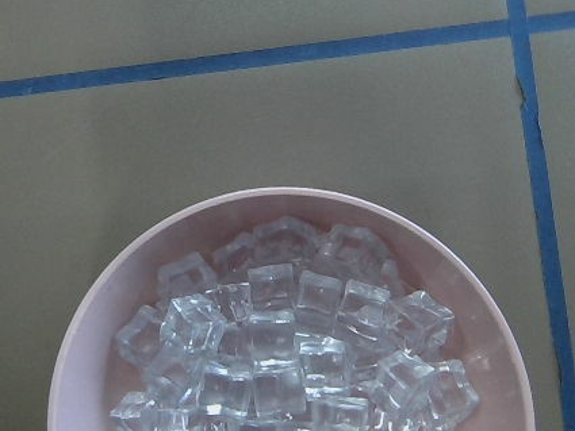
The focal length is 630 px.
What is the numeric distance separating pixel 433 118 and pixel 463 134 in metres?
0.019

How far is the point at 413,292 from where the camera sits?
31.7 centimetres

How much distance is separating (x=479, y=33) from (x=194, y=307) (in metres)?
0.226

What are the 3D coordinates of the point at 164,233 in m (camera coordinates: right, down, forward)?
(-0.054, 0.008, 0.273)

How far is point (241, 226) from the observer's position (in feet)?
1.015

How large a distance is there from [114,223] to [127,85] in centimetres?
8.3

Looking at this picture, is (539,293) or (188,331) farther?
(539,293)

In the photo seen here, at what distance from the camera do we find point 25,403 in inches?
14.27

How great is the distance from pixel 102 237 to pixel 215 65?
12.2 centimetres

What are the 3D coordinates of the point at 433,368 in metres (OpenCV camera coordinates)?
(0.069, 0.073, 0.306)

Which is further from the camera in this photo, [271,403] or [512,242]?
[512,242]

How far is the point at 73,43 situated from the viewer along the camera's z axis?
1.211 ft

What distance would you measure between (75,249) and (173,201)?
6.5 cm

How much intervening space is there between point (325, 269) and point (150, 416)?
0.113 meters

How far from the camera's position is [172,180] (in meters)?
0.366

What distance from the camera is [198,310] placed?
305 mm

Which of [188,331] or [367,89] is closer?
[188,331]

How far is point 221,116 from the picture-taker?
367 millimetres

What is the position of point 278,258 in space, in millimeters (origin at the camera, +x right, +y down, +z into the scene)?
(-5, 22, 314)

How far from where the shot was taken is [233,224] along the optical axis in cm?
30.5

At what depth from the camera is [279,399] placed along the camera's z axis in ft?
0.998
